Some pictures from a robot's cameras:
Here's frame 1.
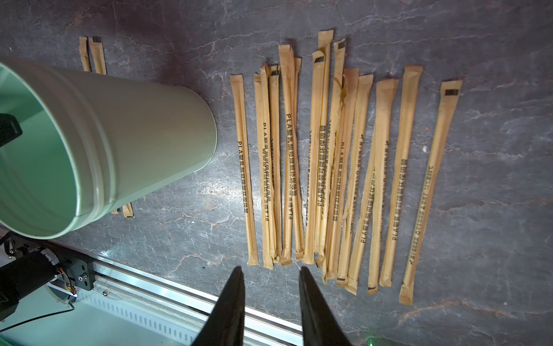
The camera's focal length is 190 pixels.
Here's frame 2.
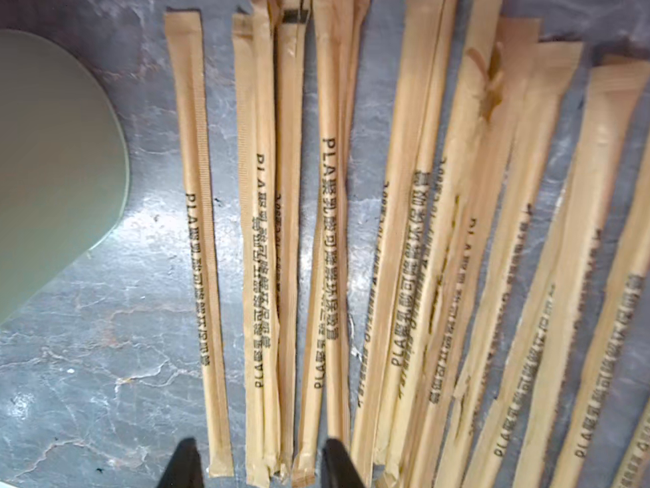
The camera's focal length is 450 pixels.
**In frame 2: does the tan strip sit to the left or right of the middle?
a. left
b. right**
a

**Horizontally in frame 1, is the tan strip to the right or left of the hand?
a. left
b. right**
b

